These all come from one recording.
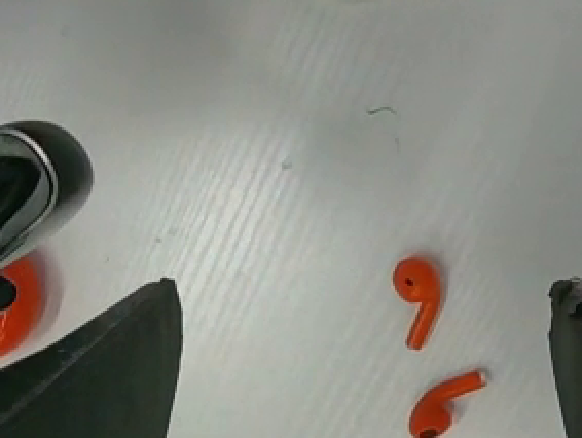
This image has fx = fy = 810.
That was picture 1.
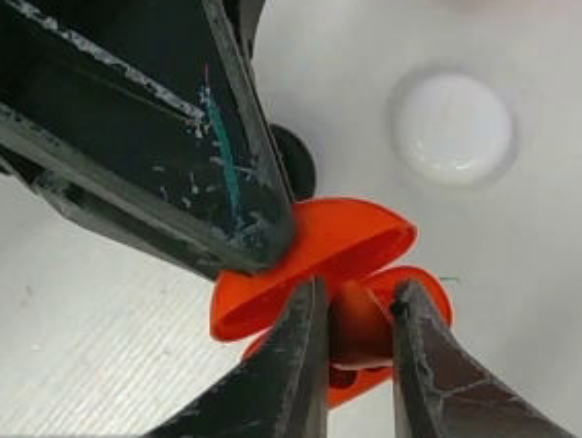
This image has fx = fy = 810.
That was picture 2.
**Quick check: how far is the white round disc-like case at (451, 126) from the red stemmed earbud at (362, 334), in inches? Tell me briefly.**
8.2 inches

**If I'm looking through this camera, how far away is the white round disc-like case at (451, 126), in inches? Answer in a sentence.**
It's roughly 13.1 inches from the lens.

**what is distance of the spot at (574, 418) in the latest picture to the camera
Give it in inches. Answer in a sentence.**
It's about 12.2 inches away.

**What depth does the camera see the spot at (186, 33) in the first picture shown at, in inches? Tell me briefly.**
11.6 inches or so.

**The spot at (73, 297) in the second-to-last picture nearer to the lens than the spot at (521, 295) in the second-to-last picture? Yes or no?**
no

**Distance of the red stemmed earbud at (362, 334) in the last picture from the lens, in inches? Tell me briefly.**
About 5.6 inches.

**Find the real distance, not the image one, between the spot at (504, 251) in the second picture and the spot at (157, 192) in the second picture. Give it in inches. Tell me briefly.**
roughly 8.0 inches

